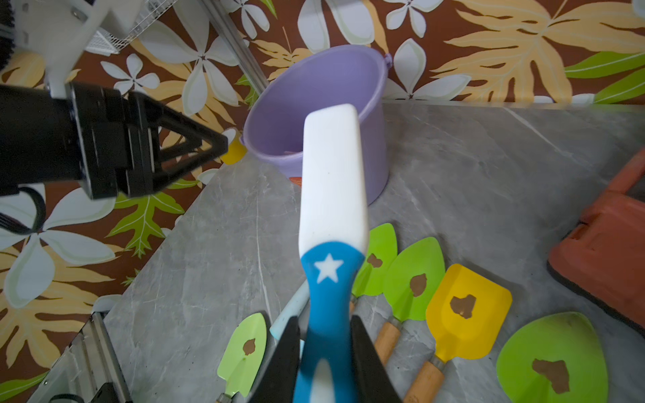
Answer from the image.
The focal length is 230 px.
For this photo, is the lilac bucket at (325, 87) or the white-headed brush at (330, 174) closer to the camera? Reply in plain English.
The white-headed brush, it seems.
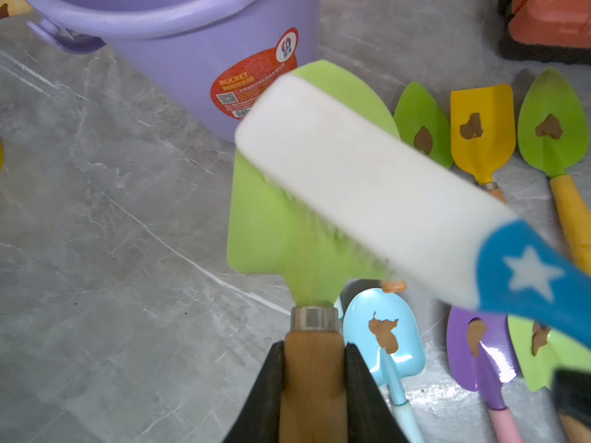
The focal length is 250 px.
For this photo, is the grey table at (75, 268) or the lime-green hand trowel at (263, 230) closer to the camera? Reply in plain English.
The lime-green hand trowel, it seems.
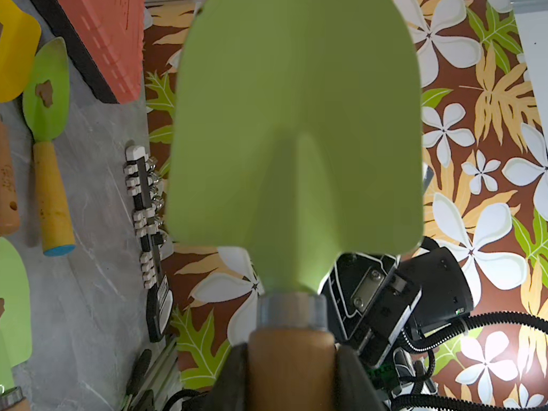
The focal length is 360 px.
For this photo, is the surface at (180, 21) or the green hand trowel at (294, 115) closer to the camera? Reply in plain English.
The green hand trowel at (294, 115), it seems.
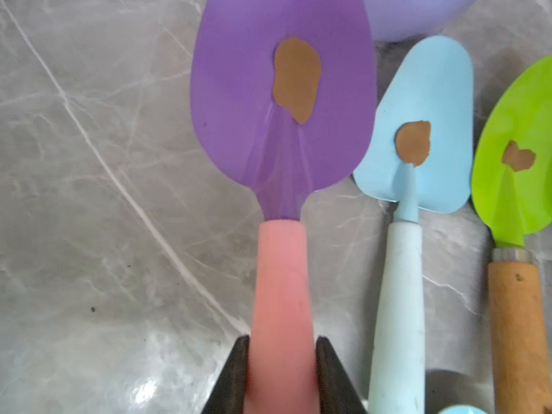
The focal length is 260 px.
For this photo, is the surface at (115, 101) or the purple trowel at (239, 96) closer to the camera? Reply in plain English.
The purple trowel at (239, 96), it seems.
